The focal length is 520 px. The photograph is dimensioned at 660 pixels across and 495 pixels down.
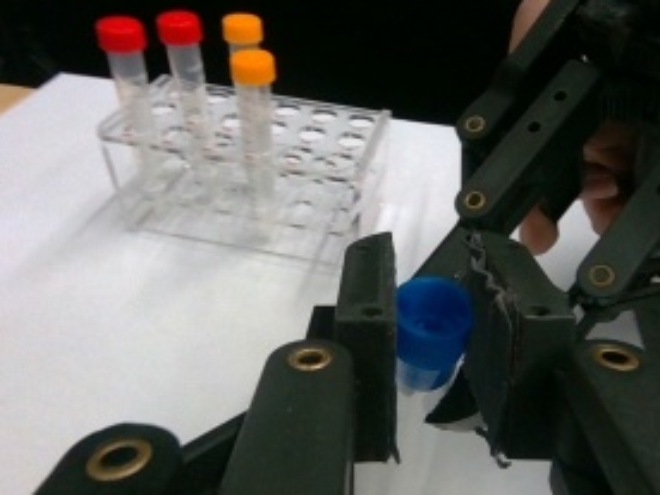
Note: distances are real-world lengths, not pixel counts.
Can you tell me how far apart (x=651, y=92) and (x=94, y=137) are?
418mm

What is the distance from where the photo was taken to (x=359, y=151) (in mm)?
299

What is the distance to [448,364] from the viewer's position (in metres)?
0.095

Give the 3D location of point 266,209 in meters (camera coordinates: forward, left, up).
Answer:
(0.321, 0.037, 0.023)

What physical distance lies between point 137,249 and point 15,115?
0.718ft

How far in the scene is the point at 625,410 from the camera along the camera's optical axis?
0.057 metres

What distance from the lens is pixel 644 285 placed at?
4.15 inches

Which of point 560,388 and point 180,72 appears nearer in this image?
point 560,388

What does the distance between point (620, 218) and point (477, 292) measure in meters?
0.042

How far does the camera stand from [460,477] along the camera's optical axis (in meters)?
0.224

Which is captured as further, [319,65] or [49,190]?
[319,65]

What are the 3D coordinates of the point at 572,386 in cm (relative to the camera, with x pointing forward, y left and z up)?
(6.7, -3.3, -1.9)

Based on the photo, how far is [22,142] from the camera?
17.03 inches

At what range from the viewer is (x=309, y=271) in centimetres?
32.3

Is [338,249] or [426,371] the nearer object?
[426,371]

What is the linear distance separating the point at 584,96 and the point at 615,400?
94mm

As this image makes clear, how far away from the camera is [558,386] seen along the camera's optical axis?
0.071 metres

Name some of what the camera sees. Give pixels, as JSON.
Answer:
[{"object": "clear rack", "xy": [307, 175]}]
